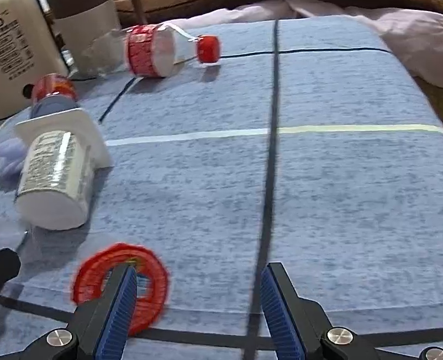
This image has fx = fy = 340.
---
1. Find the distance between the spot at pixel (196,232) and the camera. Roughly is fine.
188mm
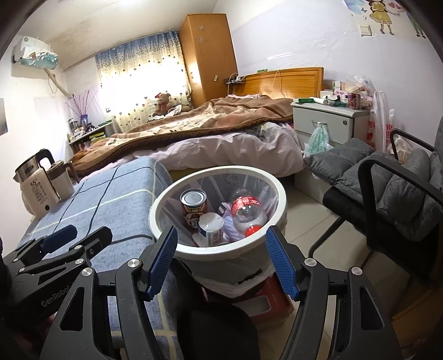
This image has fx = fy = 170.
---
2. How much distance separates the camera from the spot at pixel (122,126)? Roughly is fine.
2345mm
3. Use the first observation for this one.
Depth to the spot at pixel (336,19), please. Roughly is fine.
418mm
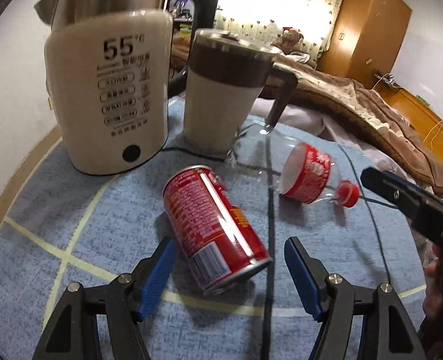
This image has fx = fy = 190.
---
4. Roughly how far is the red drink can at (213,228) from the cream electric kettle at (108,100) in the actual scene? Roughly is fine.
131mm
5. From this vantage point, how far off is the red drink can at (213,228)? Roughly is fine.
107mm
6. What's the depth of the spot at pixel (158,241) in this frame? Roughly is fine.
139mm
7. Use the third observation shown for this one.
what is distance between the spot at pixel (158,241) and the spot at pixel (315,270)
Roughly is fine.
114mm
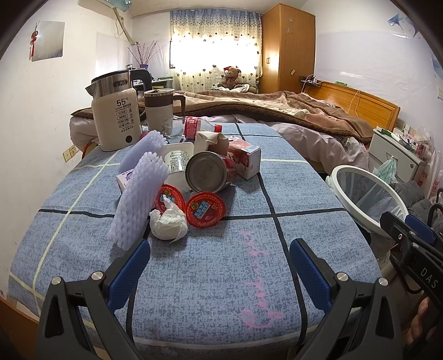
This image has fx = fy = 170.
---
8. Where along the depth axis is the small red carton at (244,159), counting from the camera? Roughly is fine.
263mm
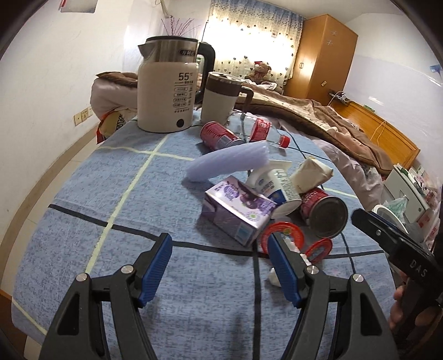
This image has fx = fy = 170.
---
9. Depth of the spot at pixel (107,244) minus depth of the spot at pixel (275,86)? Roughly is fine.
-1940mm
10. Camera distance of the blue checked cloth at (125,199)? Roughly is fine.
189mm
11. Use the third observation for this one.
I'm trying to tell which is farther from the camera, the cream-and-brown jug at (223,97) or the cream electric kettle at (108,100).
the cream-and-brown jug
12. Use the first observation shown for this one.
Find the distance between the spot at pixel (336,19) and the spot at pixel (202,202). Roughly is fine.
363mm
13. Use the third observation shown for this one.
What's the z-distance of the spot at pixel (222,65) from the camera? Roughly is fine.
146mm
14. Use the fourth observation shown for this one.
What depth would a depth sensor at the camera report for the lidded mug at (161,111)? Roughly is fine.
405mm
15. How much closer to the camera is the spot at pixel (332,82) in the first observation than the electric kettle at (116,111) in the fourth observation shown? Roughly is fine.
57mm
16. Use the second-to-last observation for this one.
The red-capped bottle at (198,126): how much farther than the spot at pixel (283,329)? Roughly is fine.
295mm
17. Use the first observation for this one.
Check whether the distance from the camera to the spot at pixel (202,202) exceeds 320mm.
no
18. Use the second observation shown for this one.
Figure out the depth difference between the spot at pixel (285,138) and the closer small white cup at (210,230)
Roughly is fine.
546mm
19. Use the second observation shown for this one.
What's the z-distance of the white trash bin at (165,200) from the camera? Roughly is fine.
332mm
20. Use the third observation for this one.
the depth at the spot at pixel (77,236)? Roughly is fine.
123mm
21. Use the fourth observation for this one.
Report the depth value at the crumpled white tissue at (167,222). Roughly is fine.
162mm
